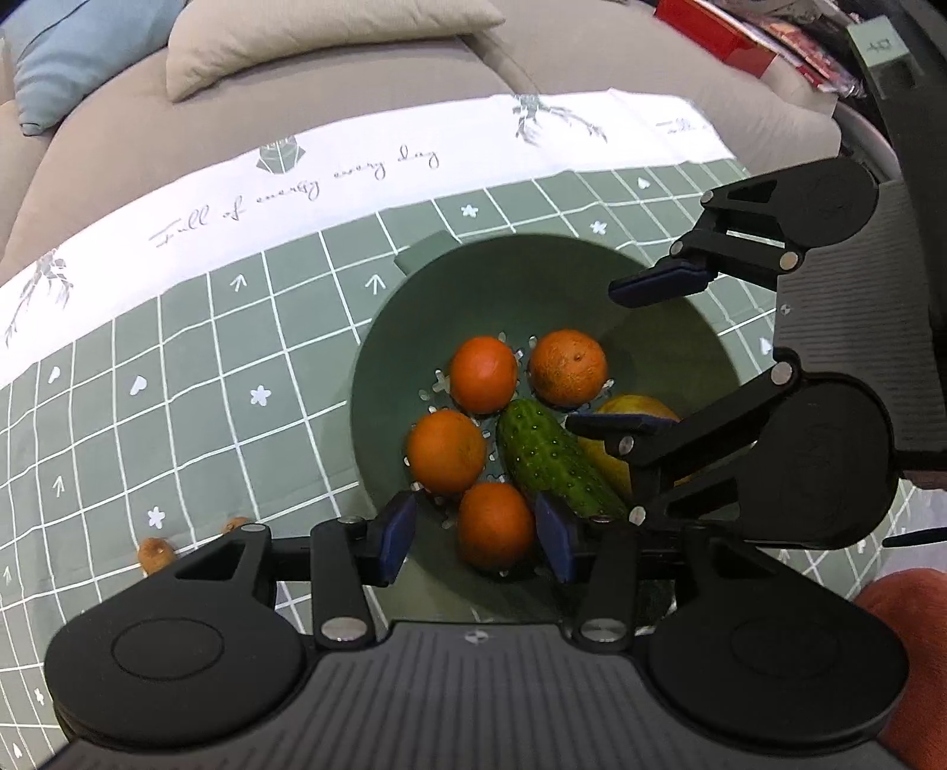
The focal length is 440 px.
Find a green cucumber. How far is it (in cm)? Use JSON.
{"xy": [550, 459], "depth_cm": 20.2}
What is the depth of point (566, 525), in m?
0.110
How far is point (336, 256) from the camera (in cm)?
30.2
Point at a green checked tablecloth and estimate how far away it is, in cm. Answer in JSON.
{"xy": [177, 367], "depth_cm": 25.5}
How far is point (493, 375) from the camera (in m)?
0.235
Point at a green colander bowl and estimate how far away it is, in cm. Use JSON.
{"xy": [669, 331], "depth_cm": 23.6}
